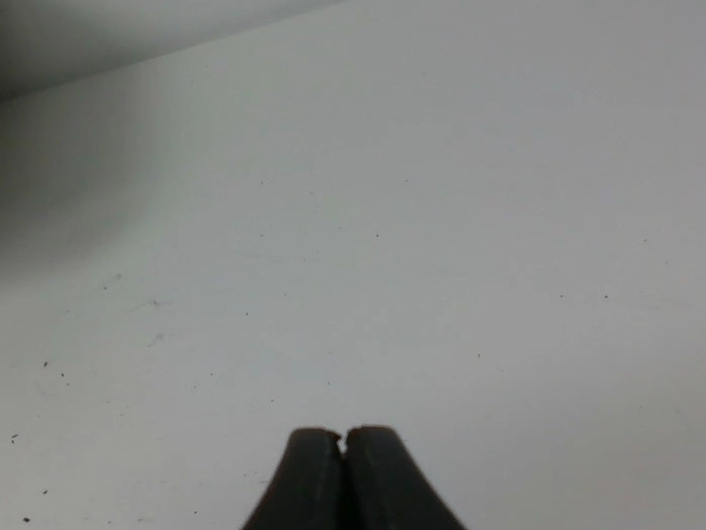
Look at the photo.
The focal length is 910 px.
Operator: Give me the depth of the surface at (619, 93).
Options: 201 mm | 889 mm | 423 mm | 96 mm
Robot: 423 mm
Operator: If you measured straight from the surface at (528, 28) to the surface at (242, 500) with a ruler, what would you get?
Options: 654 mm | 307 mm | 1394 mm | 144 mm
Robot: 307 mm
Operator: Say the depth of the surface at (618, 446).
Options: 282 mm | 440 mm
Robot: 282 mm
Operator: Who's closer to the camera, the surface at (71, 307) or the surface at (528, 28)?
Options: the surface at (528, 28) | the surface at (71, 307)
Robot: the surface at (71, 307)
Operator: camera to the surface at (303, 303) distance pls
Options: 361 mm | 750 mm | 521 mm | 250 mm
Robot: 361 mm
Operator: Estimate depth: the surface at (392, 192).
Options: 404 mm | 225 mm | 725 mm | 125 mm
Robot: 404 mm
Operator: What's the distance from my viewpoint to the surface at (242, 500)?
Options: 187 mm | 296 mm
Robot: 296 mm
